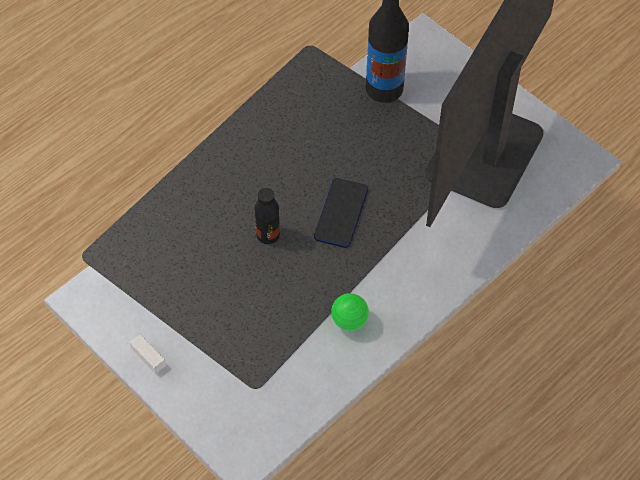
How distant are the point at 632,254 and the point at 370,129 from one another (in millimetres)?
969

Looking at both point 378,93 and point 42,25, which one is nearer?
point 378,93

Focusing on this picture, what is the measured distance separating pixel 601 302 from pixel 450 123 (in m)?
1.21

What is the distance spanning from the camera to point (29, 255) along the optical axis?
10.912 ft

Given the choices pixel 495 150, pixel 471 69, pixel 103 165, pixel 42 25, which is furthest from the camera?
pixel 42 25

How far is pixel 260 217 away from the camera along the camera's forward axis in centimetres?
246.2

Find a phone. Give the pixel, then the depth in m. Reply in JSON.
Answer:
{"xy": [341, 213], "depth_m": 2.561}

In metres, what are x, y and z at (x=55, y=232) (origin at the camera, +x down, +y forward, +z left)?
(-0.018, 3.362, 0.651)

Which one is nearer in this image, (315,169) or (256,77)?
(315,169)

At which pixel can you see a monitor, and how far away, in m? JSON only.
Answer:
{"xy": [491, 106], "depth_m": 2.481}

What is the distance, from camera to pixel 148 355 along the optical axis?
2.38 metres

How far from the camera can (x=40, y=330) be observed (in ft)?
10.55

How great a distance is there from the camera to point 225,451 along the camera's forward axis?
7.589 ft

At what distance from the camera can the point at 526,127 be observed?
266.9cm

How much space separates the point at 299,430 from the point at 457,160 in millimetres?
542

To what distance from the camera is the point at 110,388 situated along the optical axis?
3.13 metres

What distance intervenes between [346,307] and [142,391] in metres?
0.38

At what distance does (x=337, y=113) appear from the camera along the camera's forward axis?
2.70 meters

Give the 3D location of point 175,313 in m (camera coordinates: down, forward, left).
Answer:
(0.132, 2.453, 0.259)
